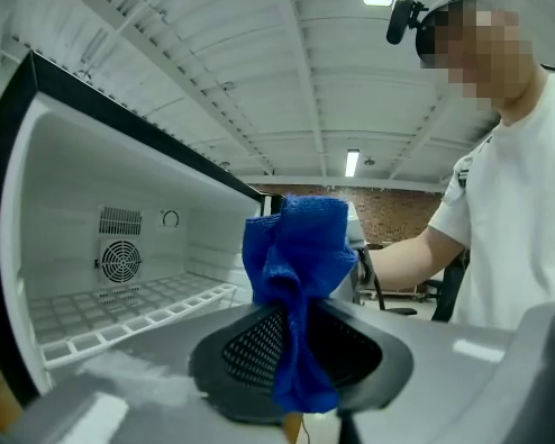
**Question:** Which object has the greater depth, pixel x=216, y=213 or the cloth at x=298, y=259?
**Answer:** Pixel x=216, y=213.

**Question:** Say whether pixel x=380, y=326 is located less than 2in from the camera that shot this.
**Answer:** No.

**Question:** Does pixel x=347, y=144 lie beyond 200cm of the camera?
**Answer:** Yes.

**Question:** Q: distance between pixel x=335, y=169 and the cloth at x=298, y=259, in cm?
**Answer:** 428.0cm.

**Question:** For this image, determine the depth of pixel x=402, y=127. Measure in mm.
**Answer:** 1979mm.

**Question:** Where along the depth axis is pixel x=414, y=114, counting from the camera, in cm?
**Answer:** 164.1cm.

